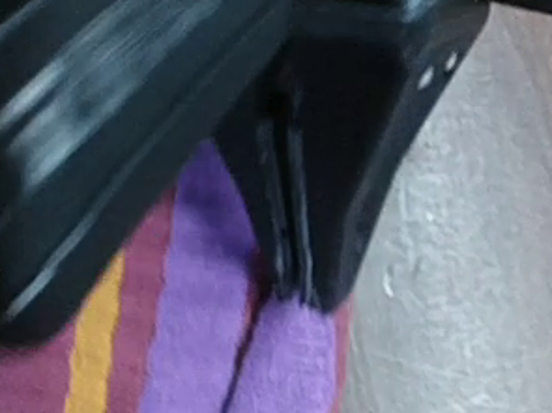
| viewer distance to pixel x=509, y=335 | 16.8cm. |
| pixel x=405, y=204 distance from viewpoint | 17.2cm. |
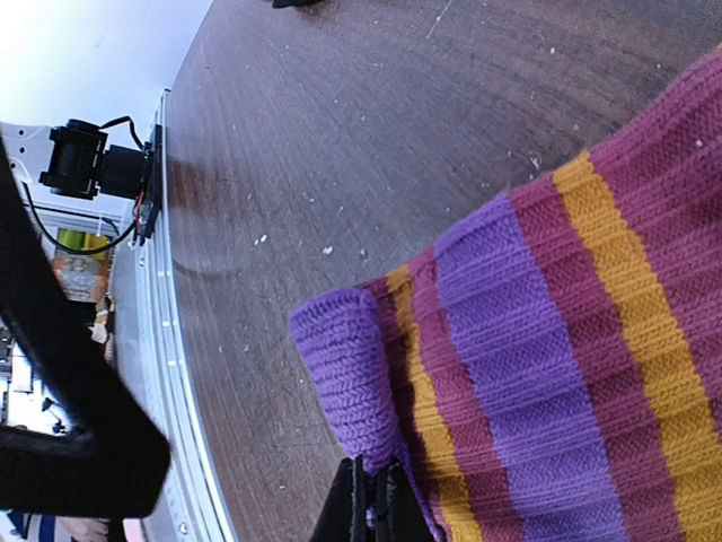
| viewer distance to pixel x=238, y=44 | 26.1cm. |
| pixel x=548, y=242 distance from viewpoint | 6.8cm. |
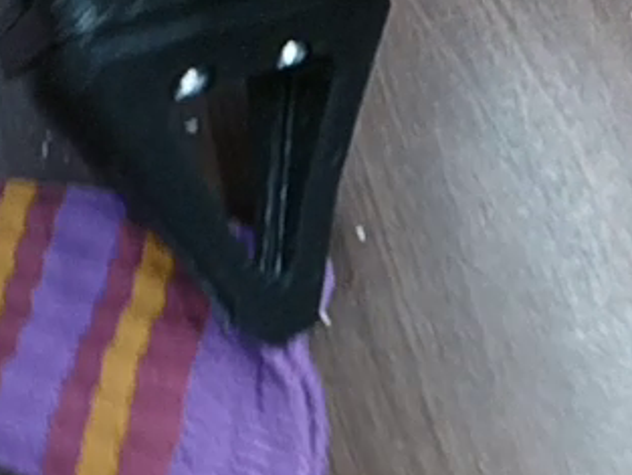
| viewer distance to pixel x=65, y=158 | 20.5cm. |
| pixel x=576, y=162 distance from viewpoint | 18.1cm. |
